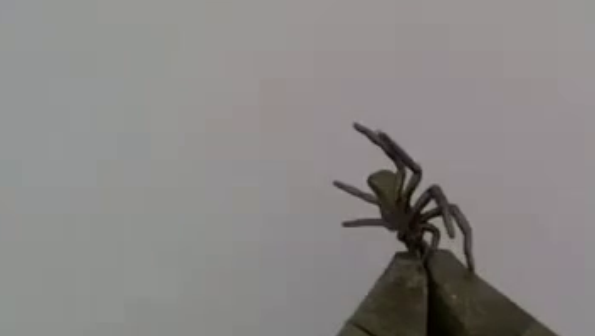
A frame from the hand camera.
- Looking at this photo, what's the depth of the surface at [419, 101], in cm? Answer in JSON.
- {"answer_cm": 17}
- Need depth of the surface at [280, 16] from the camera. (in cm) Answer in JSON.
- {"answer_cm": 18}
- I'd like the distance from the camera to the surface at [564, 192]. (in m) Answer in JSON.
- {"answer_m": 0.16}
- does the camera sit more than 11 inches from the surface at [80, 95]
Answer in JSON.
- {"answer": false}
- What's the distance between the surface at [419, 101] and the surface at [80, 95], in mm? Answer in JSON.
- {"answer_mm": 101}
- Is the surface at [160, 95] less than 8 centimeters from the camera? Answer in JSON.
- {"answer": false}
